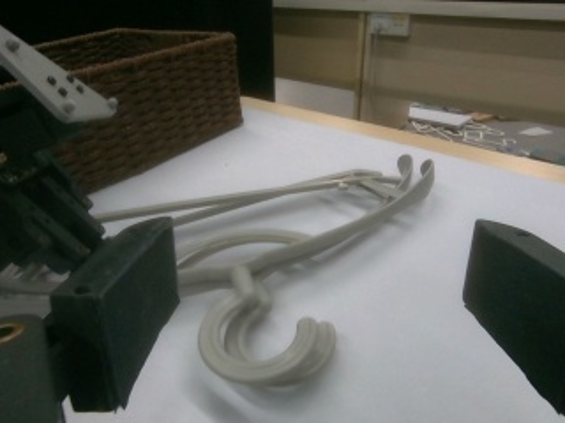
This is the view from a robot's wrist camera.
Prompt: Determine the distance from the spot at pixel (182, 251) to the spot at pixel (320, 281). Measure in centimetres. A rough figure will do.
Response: 11 cm

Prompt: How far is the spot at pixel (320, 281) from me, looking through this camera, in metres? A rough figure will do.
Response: 0.28 m

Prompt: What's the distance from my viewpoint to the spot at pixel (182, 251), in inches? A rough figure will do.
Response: 12 in

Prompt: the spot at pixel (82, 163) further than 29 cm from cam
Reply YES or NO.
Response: YES

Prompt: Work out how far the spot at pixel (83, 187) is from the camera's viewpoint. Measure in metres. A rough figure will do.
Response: 0.40 m

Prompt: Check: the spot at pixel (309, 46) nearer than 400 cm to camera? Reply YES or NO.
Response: YES

